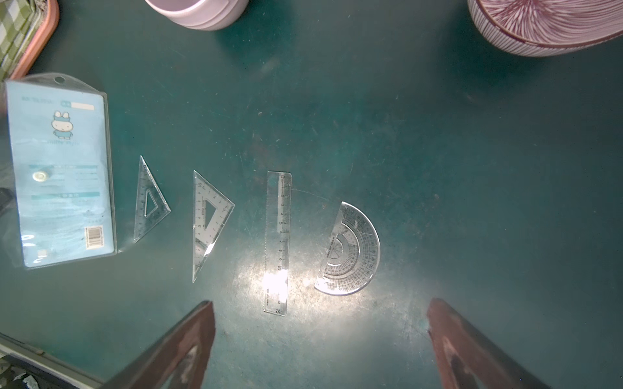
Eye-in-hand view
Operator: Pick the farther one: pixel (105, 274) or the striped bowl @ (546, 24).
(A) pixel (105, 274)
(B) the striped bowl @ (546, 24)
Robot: (A) pixel (105, 274)
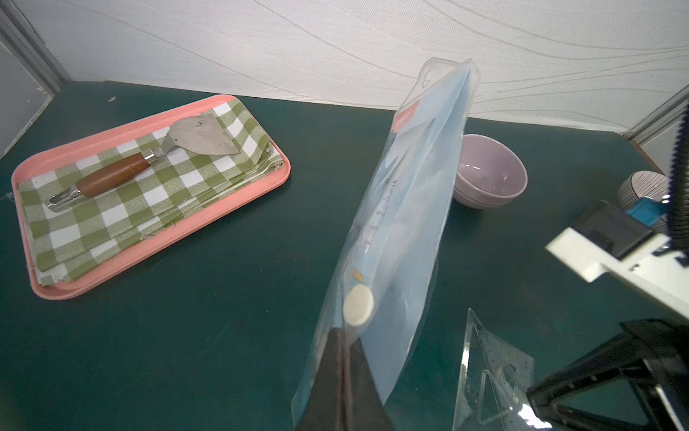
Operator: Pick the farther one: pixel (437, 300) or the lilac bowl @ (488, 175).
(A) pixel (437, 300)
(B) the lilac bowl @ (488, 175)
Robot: (B) the lilac bowl @ (488, 175)
